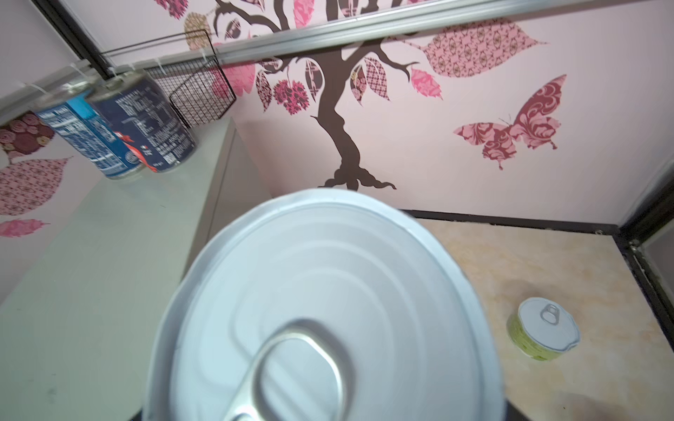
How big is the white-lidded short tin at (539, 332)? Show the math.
Real size: about 9.0 cm
Edge pixels: (523, 351), (563, 308)
Size in pixels = sqrt((563 - 523)^2 + (351 - 308)^2) = 59 px
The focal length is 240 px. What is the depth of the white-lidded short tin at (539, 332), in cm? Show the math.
Depth = focal length * real size / size in pixels = 240 * 9.0 / 59 = 36.6 cm
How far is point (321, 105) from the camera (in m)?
0.538
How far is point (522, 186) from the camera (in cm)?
53.4
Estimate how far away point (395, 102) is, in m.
0.490
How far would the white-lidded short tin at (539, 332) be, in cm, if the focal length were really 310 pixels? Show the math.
Depth = focal length * real size / size in pixels = 310 * 9.0 / 59 = 47.3 cm
